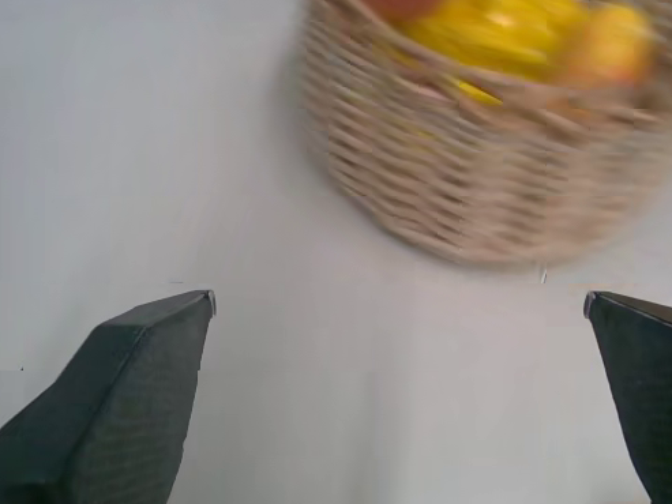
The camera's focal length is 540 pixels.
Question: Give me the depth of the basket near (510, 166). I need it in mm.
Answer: 199 mm.

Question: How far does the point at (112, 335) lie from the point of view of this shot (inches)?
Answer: 2.9 in.

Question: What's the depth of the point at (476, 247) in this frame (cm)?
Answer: 23.6 cm.

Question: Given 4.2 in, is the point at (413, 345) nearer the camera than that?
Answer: Nope.

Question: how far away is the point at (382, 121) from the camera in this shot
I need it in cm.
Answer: 22.0 cm.

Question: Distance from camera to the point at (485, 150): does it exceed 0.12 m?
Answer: Yep.

